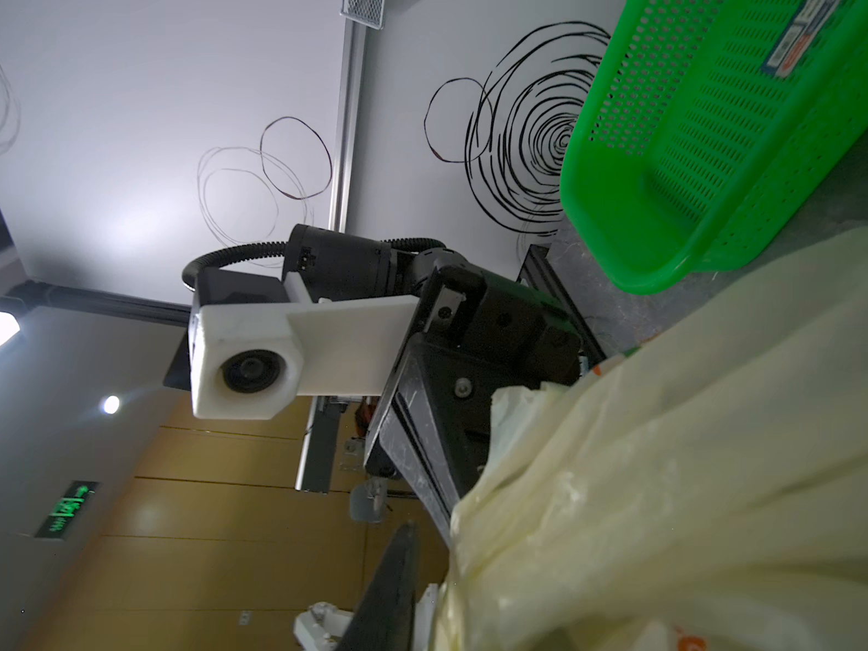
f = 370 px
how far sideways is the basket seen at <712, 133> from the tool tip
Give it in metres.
0.253 m right
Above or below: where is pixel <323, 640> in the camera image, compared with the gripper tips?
below
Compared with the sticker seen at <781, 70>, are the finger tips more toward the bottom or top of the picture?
bottom
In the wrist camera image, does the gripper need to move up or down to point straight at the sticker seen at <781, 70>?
up
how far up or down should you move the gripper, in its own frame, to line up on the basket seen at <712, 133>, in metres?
0.086 m up
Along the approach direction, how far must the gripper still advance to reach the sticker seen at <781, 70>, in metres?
0.304 m
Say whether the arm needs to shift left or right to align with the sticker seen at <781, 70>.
right
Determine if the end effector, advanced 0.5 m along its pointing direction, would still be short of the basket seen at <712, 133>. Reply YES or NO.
NO
